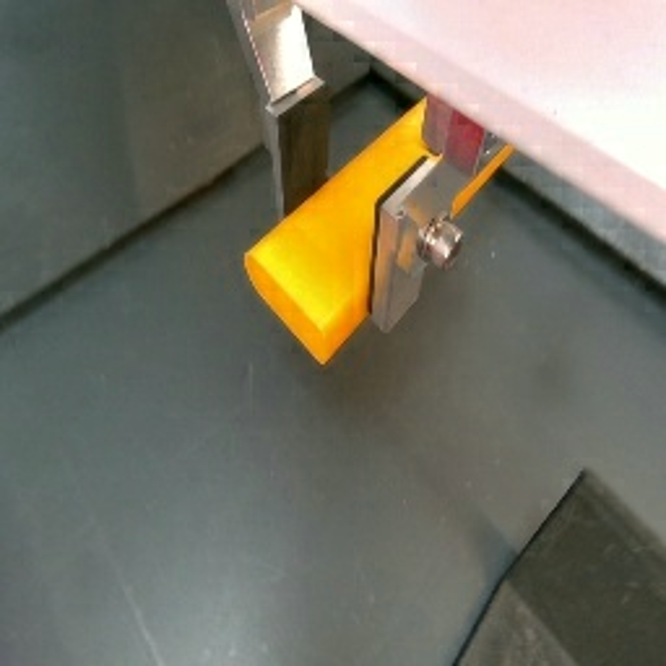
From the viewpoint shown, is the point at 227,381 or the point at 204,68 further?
the point at 204,68

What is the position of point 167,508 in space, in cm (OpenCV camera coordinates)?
(-6.2, 5.2, 15.8)

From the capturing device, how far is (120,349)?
0.621 feet

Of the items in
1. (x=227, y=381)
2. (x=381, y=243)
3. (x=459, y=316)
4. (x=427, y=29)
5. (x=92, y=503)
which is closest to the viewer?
(x=427, y=29)

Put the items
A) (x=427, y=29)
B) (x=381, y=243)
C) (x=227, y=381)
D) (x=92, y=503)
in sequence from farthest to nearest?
1. (x=227, y=381)
2. (x=92, y=503)
3. (x=381, y=243)
4. (x=427, y=29)

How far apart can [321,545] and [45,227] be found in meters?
0.17

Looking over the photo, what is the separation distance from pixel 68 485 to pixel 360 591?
0.12 m

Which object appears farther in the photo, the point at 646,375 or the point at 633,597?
the point at 646,375

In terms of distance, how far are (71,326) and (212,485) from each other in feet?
0.32

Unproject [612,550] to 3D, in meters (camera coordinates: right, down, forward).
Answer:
(0.091, 0.051, 0.127)

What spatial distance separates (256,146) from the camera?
0.24 metres

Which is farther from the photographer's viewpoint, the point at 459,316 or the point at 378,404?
the point at 459,316

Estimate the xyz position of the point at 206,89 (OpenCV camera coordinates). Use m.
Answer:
(-0.067, -0.103, 0.227)

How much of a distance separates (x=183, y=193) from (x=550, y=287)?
0.665 ft

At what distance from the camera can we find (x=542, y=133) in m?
0.06

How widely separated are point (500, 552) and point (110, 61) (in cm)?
24.6

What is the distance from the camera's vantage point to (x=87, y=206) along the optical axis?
0.20m

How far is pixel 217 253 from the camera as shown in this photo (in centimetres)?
21.7

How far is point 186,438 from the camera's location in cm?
17.2

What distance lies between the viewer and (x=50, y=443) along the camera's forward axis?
6.63 inches

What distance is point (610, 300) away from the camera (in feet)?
0.70

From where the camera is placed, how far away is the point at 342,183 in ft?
0.49

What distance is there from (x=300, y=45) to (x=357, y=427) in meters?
0.11
